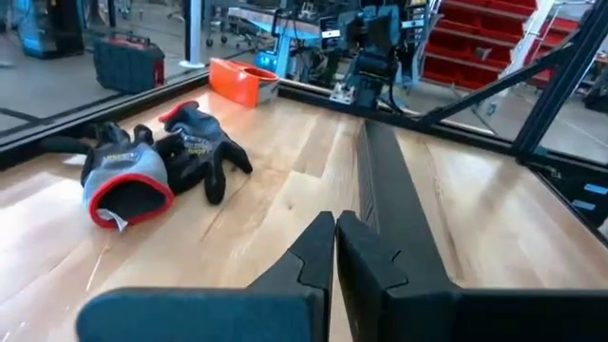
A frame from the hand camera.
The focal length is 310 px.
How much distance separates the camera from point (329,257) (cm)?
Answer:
7.2 cm
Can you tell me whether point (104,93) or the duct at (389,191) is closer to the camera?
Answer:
the duct at (389,191)
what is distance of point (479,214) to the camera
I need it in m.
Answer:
0.423 m
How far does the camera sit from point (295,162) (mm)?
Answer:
458 mm
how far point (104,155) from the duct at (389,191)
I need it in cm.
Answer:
33.5 cm
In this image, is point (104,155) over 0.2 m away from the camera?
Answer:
yes
